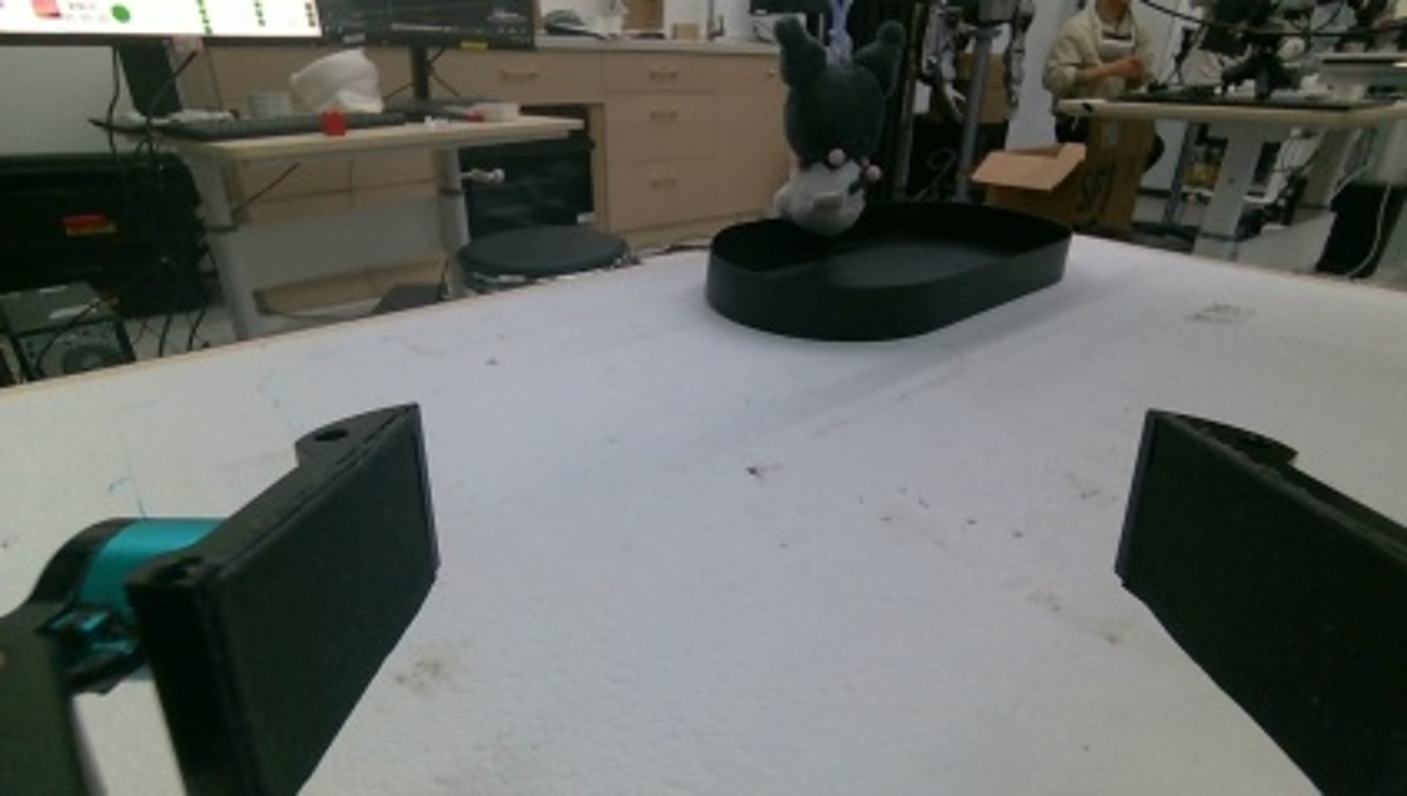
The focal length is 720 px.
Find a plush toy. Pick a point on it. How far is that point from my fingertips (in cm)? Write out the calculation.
Where the fingertips would meet: at (765, 445), depth ≈ 11.4 cm
Plush toy: at (837, 91), depth ≈ 43.9 cm
Forward = object depth − fingertip depth = 43.9 − 11.4 = 32.5 cm
Right of the fingertips ≈ 7.2 cm
Down from the fingertips ≈ -19.5 cm
Total distance = √(forward² + right² + down²) = √(32.5² + 7.2² + (-19.5)²) = 38.6 cm
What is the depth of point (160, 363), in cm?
34.0
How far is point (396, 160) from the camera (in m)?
2.116
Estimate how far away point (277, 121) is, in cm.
135.2
